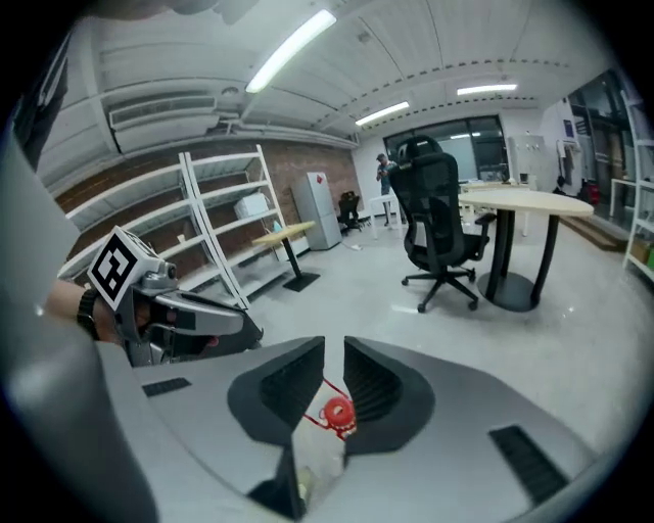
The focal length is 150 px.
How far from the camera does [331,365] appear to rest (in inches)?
33.48

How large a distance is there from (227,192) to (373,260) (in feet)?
6.762

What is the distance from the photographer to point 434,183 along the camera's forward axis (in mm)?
663

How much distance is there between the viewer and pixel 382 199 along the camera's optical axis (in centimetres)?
245.1

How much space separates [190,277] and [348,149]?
553.5 cm

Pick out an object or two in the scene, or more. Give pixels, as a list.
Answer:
- red cap (336,413)

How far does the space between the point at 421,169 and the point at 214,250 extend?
200.3cm

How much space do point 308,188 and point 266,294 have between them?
77.72 inches

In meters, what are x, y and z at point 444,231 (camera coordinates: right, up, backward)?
(0.662, 0.192, -0.780)

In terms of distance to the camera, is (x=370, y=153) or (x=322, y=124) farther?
(x=370, y=153)

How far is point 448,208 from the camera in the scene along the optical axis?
0.686m

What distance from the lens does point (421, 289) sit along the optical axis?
1.240 m

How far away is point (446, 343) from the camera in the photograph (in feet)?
2.387

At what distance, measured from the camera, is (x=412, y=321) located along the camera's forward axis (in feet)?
3.205

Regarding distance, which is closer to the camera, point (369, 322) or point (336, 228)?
point (369, 322)

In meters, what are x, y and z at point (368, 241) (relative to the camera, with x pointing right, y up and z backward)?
(0.707, 0.427, -2.891)

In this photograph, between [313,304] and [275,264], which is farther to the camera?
[275,264]

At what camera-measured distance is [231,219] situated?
212.8 cm
